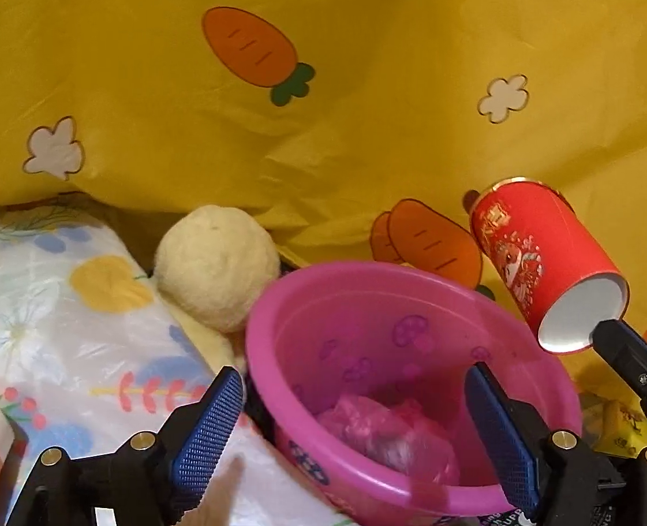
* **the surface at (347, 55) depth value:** 16in
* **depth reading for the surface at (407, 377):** 14in
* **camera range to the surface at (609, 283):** 5in
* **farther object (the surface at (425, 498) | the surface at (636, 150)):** the surface at (636, 150)
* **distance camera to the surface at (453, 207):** 15in
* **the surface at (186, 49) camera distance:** 13in
